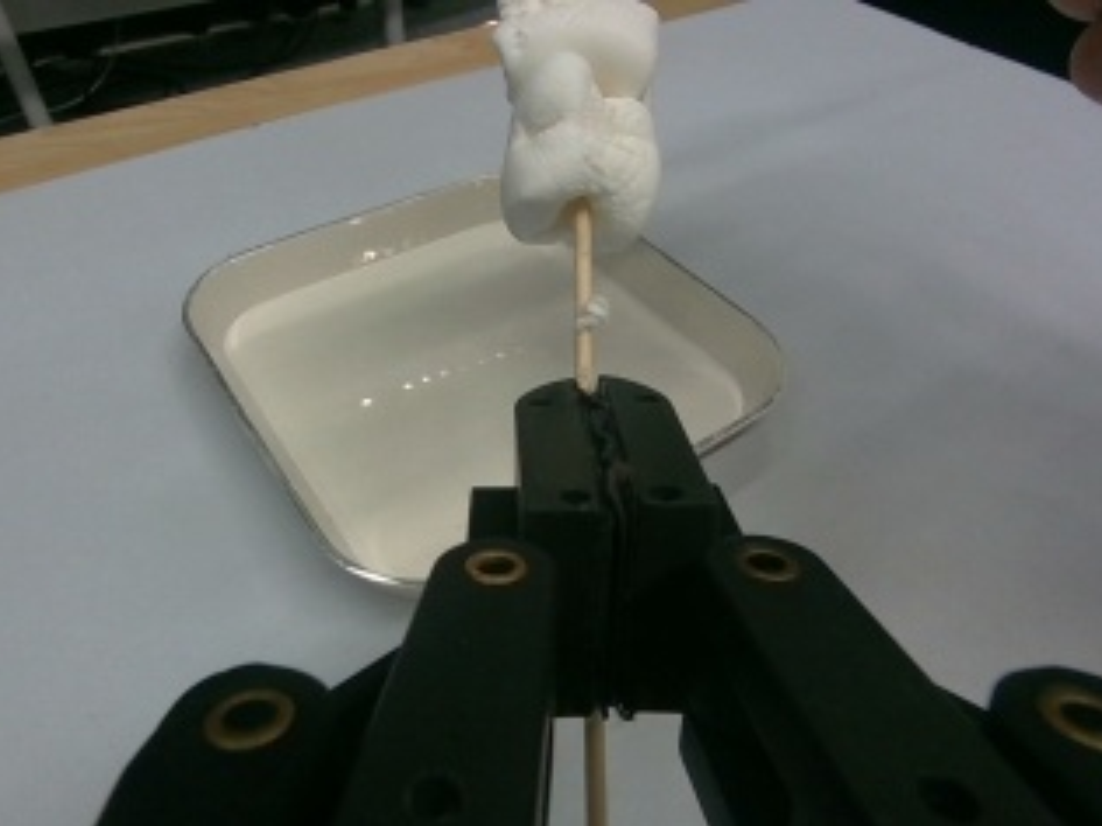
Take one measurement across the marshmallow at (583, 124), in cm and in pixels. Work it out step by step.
True size ≈ 2.8 cm
Opposite edges: (511, 127), (647, 123)
Size in pixels = sqrt((647 - 511)^2 + (127 - 123)^2) = 136 px
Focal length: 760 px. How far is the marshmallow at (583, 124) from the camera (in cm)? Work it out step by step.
Distance = focal length * true size / size in pixels = 760 * 2.8 / 136 = 15.6 cm
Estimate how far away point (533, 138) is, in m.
0.152
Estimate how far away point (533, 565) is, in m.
0.072
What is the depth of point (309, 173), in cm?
33.3
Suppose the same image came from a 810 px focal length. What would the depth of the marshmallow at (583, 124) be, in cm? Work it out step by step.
Distance = focal length * true size / size in pixels = 810 * 2.8 / 136 = 16.7 cm
